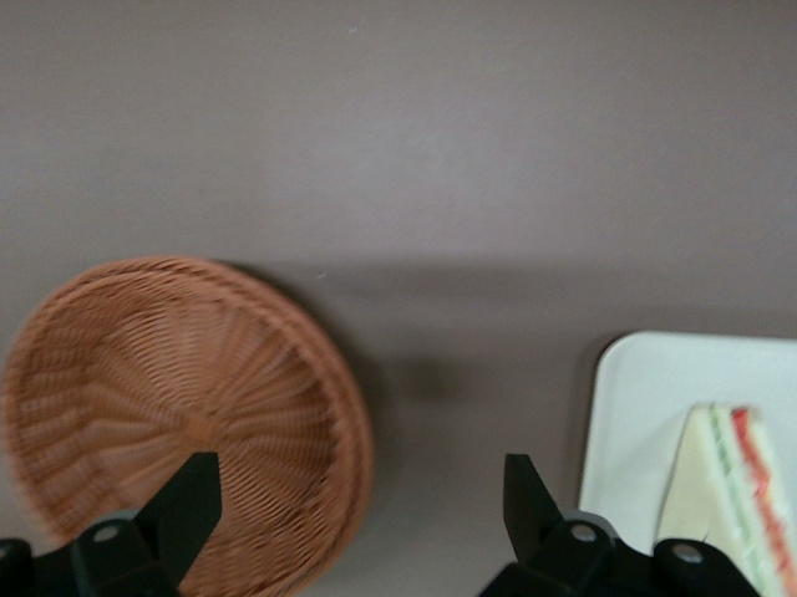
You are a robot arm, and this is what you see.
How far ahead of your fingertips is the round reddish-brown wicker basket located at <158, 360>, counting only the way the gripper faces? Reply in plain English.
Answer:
Along the tool axis, the round reddish-brown wicker basket located at <158, 360> sits beyond the tool tip by 9.1 inches.
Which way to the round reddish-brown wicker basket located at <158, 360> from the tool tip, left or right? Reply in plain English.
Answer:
From the hand's current position, the round reddish-brown wicker basket located at <158, 360> is to the left.
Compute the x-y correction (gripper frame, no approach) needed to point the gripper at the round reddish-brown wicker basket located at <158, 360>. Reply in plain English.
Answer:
Aligning the claw with the round reddish-brown wicker basket located at <158, 360> in the gripper's frame takes 7.4 inches to the left and 1.2 inches down.
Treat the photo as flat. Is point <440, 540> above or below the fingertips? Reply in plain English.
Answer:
In the photo, point <440, 540> is below the fingertips.
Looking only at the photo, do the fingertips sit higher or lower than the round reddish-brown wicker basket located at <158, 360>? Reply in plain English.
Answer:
The fingertips are lower in the photo.
